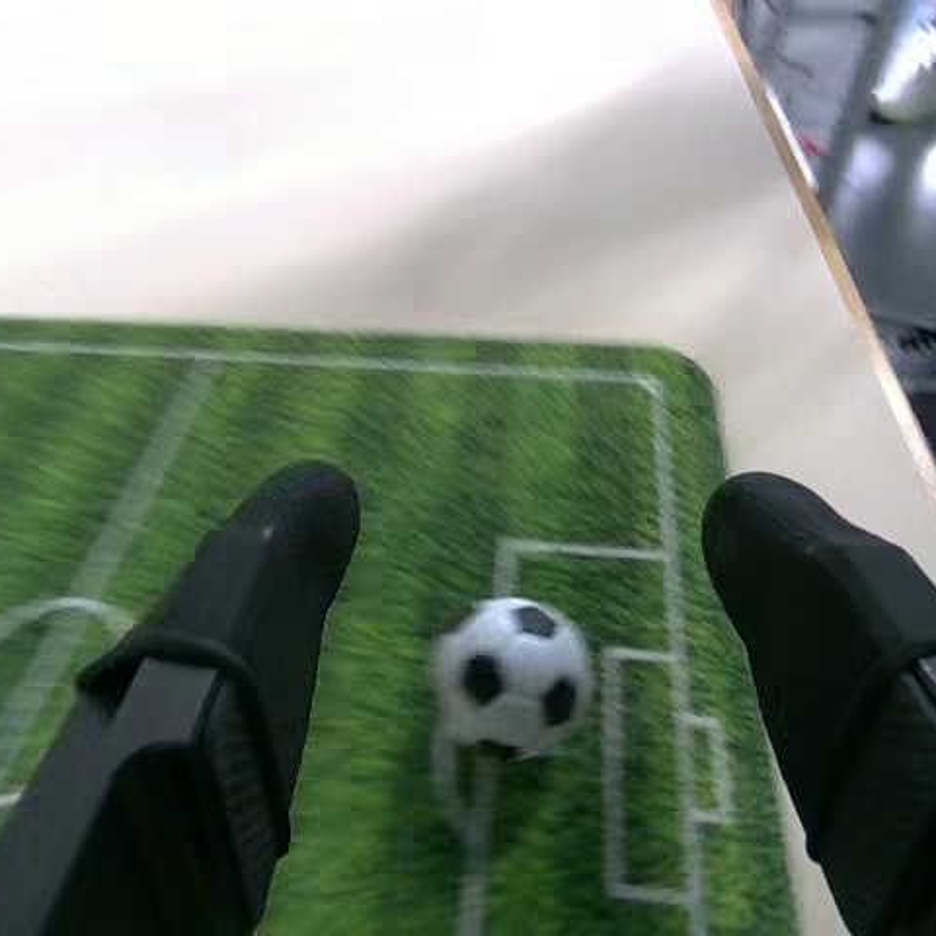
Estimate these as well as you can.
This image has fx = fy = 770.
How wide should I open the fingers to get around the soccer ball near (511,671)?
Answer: Looks like 2.3 centimetres.
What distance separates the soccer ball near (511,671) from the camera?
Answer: Close to 10.9 centimetres.
